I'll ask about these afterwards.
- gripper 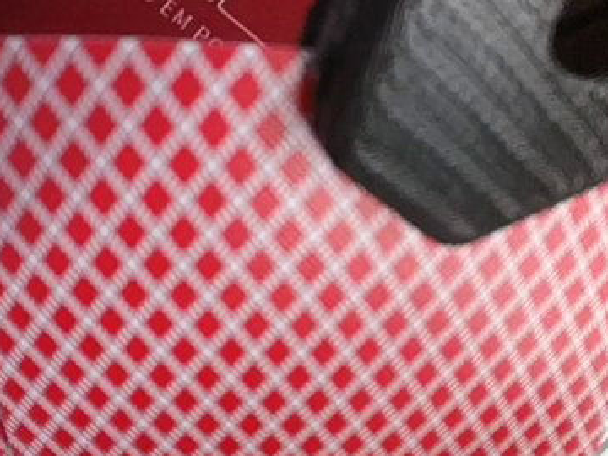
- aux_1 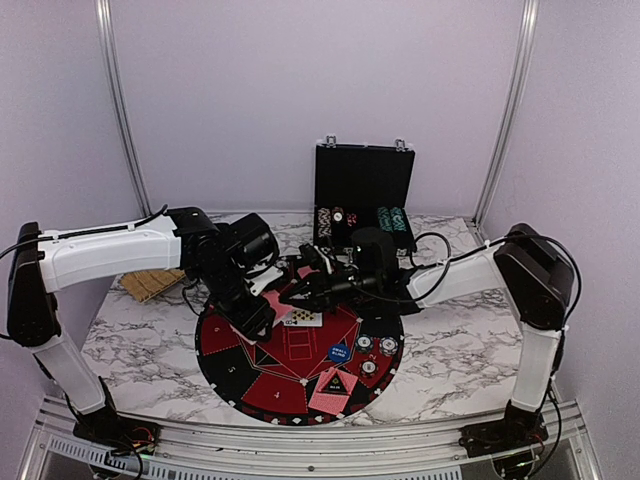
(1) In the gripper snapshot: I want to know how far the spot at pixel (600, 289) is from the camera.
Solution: approximately 4.9 cm
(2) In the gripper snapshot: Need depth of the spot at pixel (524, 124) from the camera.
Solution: approximately 3.5 cm
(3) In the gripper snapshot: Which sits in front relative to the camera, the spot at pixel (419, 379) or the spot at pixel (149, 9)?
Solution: the spot at pixel (419, 379)
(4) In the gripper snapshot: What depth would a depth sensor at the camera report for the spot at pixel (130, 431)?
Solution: approximately 4.9 cm
